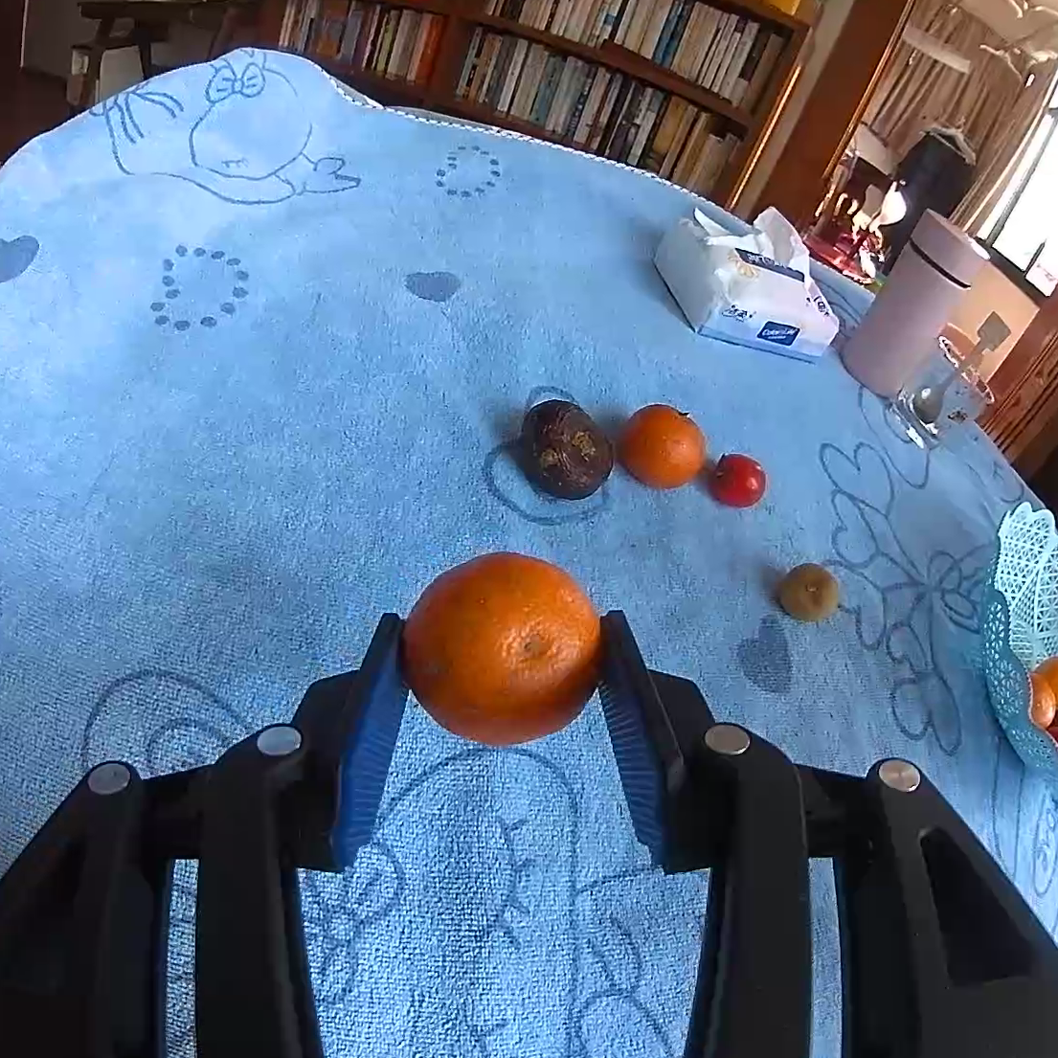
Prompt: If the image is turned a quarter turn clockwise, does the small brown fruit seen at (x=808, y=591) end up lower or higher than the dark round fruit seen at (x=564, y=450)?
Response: Lower

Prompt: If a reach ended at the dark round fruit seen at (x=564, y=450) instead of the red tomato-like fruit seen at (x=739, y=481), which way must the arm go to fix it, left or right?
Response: Right

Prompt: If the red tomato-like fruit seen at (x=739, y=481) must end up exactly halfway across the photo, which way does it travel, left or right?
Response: Left

